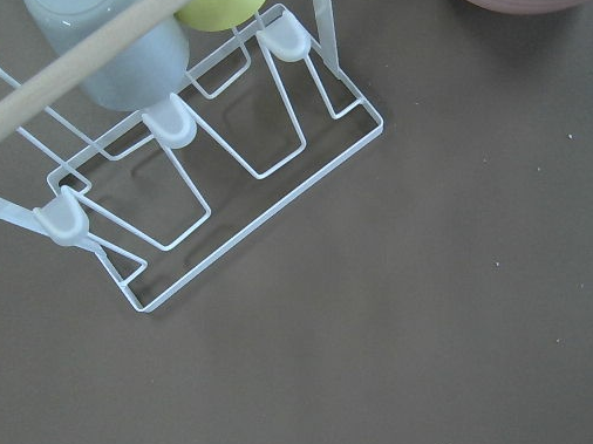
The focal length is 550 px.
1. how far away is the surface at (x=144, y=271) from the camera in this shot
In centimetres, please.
41.5 centimetres.
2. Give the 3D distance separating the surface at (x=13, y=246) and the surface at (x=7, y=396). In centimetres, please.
Just about 11.3 centimetres.
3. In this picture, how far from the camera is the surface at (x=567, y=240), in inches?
Roughly 15.0 inches from the viewpoint.
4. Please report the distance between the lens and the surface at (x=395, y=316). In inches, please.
Around 15.1 inches.
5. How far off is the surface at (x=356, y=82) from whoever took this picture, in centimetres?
The camera is 42.7 centimetres from the surface at (x=356, y=82).
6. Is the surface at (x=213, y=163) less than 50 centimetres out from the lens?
yes
